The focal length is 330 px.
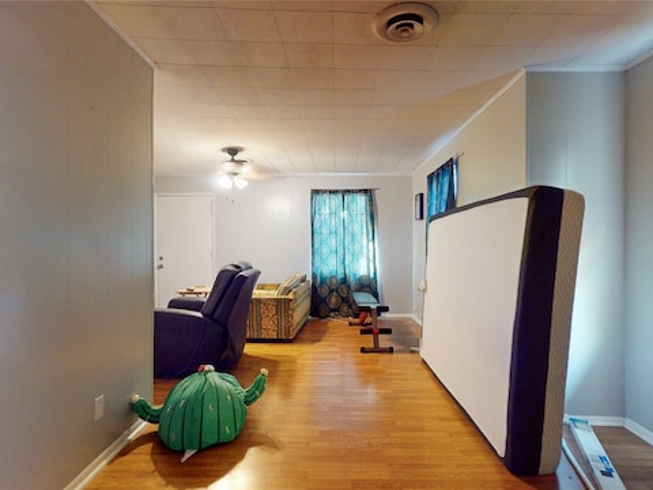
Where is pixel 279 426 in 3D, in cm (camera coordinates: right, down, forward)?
(-29, 116, 216)

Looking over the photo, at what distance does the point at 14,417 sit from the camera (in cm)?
127

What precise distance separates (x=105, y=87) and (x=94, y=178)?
484 mm

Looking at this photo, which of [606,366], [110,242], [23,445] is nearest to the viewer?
[23,445]

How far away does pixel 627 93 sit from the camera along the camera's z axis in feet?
6.93

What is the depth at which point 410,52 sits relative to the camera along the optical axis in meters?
1.97

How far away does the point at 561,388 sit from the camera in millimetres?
1646

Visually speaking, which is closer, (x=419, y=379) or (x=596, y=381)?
(x=596, y=381)

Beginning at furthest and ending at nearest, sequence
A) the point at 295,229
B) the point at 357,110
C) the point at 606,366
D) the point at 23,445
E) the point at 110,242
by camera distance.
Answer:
the point at 295,229, the point at 357,110, the point at 606,366, the point at 110,242, the point at 23,445

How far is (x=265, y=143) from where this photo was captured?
3.82m

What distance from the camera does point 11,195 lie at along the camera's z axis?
4.15 feet

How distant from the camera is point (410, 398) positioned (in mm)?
2524

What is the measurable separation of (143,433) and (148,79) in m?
2.18

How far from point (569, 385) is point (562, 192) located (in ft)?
4.53

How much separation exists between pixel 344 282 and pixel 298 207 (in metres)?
1.45

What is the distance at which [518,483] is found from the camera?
1.62 meters

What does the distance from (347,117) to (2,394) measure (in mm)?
2776

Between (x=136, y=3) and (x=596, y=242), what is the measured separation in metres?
2.93

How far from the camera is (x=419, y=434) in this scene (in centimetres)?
204

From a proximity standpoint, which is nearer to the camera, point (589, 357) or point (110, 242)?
point (110, 242)

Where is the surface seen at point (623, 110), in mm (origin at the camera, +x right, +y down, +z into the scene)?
(1953, -879, 2127)

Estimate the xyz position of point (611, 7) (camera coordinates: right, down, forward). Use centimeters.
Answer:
(140, -117, 159)

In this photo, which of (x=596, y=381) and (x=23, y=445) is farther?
(x=596, y=381)
